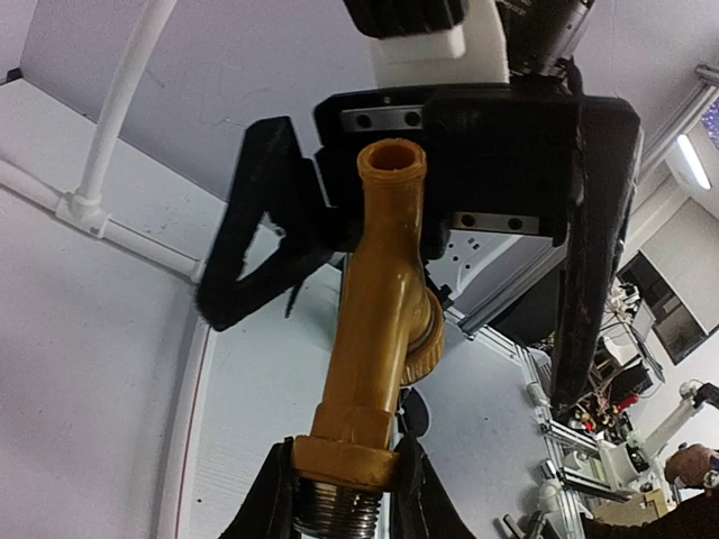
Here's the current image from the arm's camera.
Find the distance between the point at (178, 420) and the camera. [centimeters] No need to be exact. 32
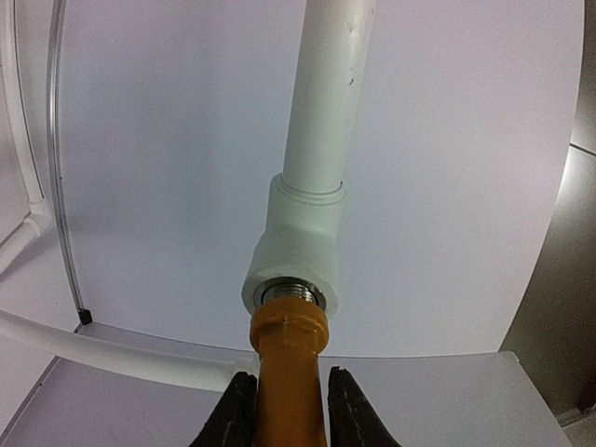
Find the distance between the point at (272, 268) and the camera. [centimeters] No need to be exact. 12
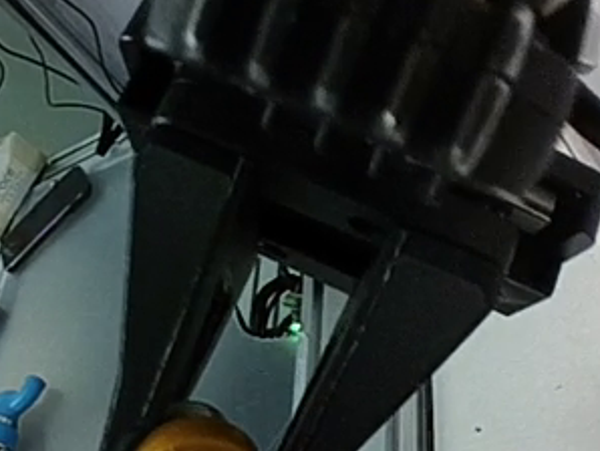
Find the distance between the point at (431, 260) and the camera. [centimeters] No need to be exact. 12
